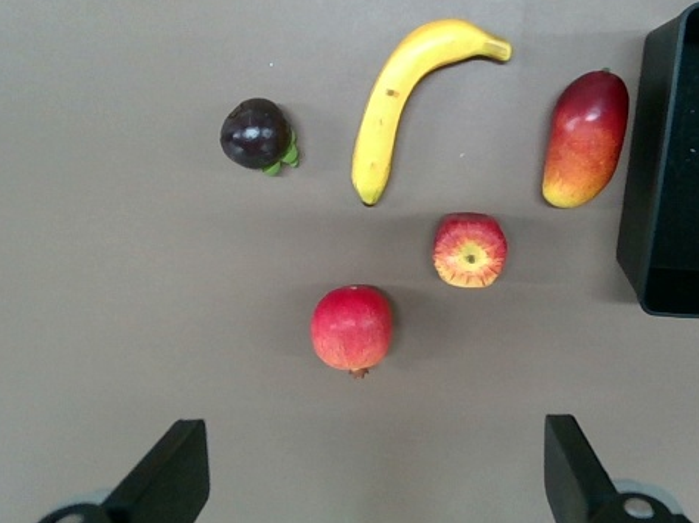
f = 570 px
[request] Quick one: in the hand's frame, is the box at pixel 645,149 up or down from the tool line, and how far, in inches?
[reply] Up 3.5 inches.
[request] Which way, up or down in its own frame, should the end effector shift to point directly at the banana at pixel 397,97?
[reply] Up.
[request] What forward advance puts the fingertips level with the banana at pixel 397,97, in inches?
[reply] Approximately 13.5 inches.
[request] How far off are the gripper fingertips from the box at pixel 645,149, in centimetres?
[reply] Approximately 38.7 centimetres.
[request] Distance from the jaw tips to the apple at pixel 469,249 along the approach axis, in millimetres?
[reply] Approximately 331 millimetres.
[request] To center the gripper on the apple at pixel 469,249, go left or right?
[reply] Right.
